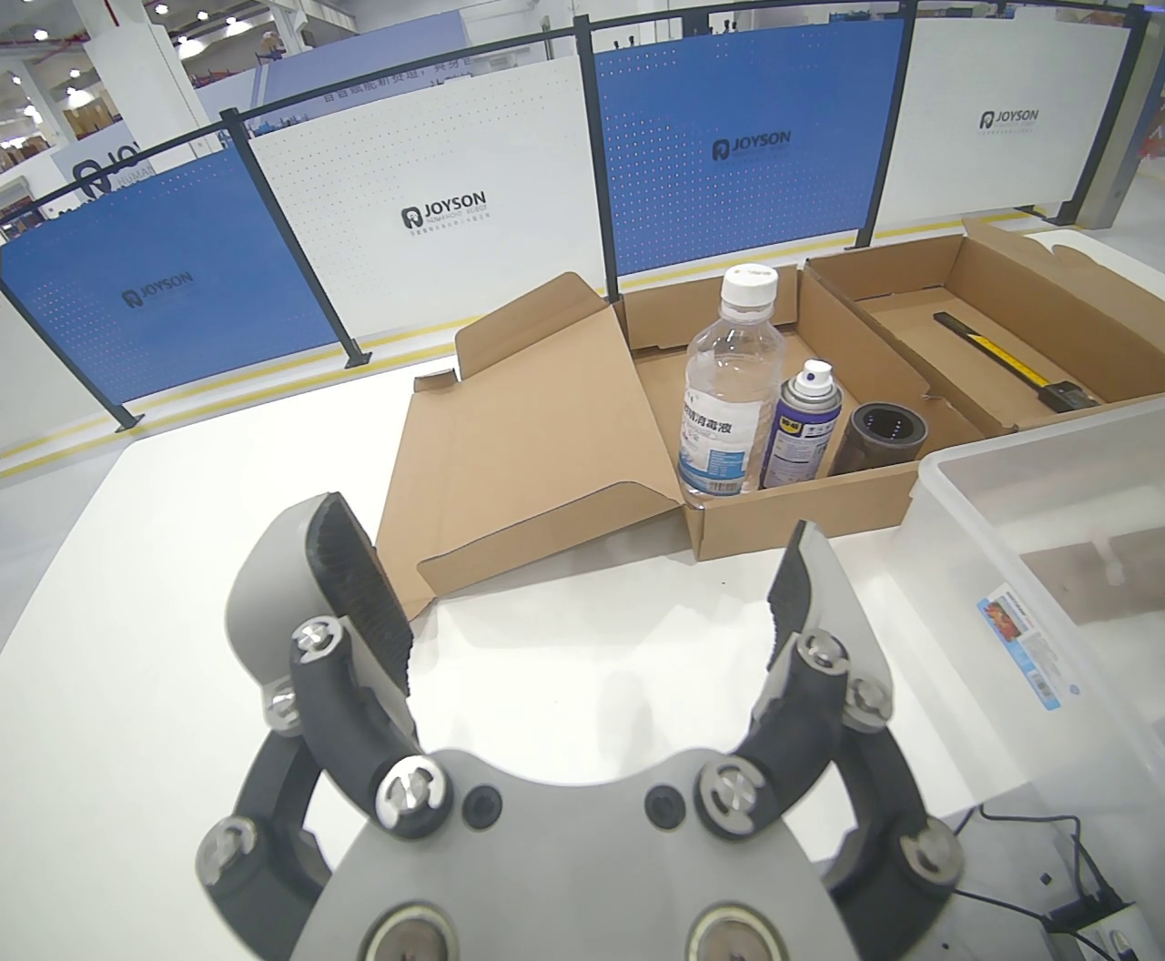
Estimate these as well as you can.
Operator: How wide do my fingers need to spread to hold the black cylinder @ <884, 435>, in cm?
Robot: ~5.6 cm
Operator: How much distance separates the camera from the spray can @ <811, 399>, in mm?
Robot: ~294 mm
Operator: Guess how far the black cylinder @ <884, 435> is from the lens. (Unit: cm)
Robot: ~31.8 cm
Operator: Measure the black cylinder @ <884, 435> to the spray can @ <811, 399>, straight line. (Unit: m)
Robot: ~0.076 m
